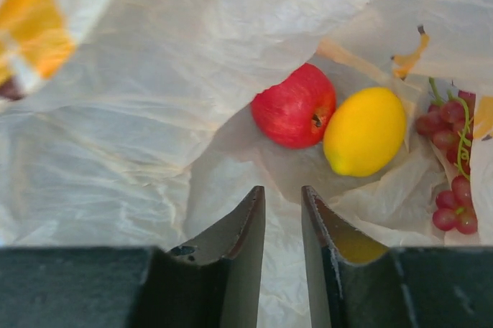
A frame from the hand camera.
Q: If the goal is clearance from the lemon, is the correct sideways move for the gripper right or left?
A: Left.
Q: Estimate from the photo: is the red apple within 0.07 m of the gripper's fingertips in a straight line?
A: No.
